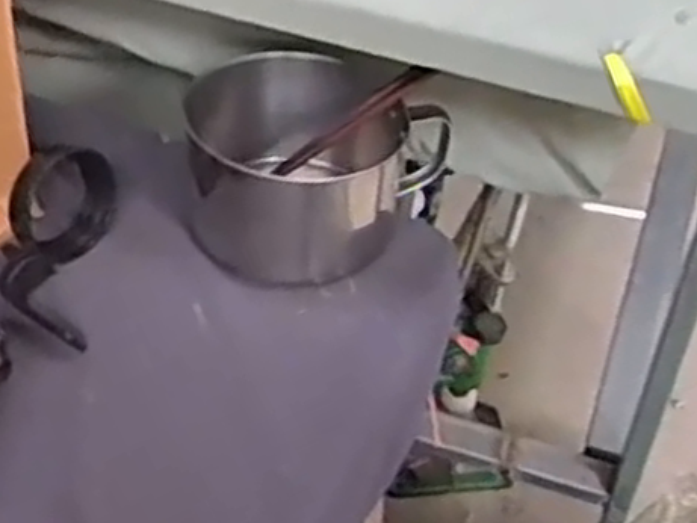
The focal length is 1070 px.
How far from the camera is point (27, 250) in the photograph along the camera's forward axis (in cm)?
64.4

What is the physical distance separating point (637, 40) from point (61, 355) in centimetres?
35.5

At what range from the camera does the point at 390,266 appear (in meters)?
0.682

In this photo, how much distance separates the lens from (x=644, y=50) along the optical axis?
0.548m

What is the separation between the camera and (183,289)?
65.2 cm

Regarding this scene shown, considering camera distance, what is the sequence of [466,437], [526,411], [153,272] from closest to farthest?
[153,272]
[466,437]
[526,411]

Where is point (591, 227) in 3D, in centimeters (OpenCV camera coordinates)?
(33.2, -4.6, 145.0)

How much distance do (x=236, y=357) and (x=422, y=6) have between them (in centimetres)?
22.5

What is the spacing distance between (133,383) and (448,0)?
27.7 cm

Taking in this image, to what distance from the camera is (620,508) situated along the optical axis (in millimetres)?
973

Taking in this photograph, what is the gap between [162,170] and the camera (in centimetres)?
73.7

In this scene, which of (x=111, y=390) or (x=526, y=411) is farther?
(x=526, y=411)

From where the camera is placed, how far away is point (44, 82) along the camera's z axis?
0.904m

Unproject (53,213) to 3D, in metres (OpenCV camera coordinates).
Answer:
(-0.192, -0.031, 0.708)

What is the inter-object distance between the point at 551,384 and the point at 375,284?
2.710 feet

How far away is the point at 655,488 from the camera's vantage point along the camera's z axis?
1260 millimetres

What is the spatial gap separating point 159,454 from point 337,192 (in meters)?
0.199

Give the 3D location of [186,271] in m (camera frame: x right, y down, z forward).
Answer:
(-0.099, 0.006, 0.666)

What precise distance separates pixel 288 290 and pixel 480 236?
0.390 m

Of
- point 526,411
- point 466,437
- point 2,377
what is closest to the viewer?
point 2,377

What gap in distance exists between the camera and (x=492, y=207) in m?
1.006

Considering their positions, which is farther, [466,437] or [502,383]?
[502,383]

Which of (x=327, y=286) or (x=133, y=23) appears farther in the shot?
(x=133, y=23)
